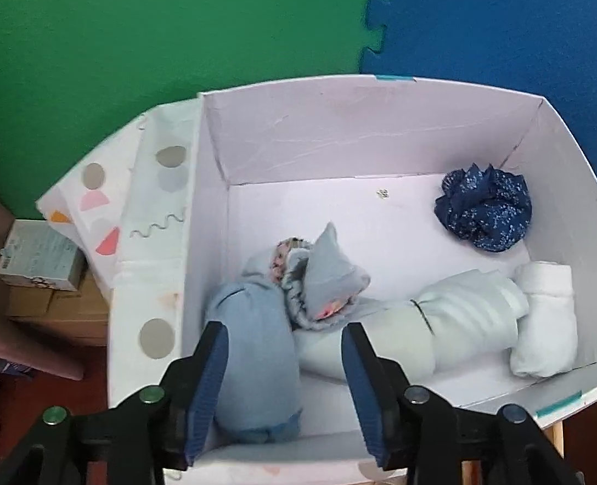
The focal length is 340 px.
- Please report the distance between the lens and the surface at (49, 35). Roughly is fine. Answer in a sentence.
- The distance from the camera to the surface at (49, 35) comes out to 0.26 m.
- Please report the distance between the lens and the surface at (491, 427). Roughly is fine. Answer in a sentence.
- The distance from the camera to the surface at (491, 427) comes out to 0.07 m.
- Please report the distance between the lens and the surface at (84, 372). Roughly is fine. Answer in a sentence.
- The distance from the camera to the surface at (84, 372) comes out to 0.64 m.
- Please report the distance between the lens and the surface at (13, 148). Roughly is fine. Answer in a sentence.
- The distance from the camera to the surface at (13, 148) comes out to 0.38 m.
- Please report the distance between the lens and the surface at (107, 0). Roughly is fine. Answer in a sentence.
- The distance from the camera to the surface at (107, 0) comes out to 0.25 m.
